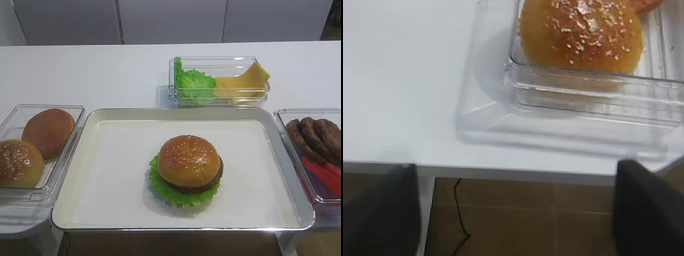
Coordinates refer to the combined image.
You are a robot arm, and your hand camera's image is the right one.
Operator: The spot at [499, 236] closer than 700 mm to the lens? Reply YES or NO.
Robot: NO.
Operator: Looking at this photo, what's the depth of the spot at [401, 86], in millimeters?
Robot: 311 mm.
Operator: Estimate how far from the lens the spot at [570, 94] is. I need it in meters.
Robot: 0.269 m.
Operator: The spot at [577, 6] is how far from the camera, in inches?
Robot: 11.1 in.
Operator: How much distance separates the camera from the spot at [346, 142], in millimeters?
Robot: 287 mm.
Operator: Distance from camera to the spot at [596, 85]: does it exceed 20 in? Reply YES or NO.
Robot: NO.
